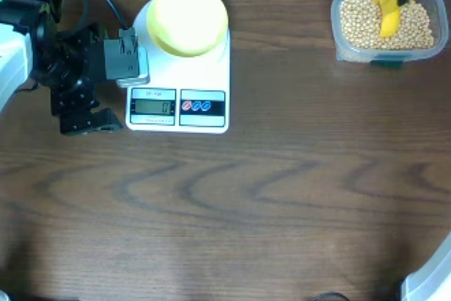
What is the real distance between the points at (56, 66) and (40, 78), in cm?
2.5
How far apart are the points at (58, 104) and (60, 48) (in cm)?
7.7
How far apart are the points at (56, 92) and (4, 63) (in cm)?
21.7
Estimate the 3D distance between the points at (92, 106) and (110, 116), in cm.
2.9
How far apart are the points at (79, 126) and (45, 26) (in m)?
0.177
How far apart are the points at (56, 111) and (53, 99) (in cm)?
1.8
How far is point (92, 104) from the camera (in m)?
0.734
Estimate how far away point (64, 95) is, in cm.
76.0
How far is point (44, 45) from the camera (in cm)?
62.5
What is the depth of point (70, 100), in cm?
75.2
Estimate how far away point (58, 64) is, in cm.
70.7
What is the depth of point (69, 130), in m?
0.766
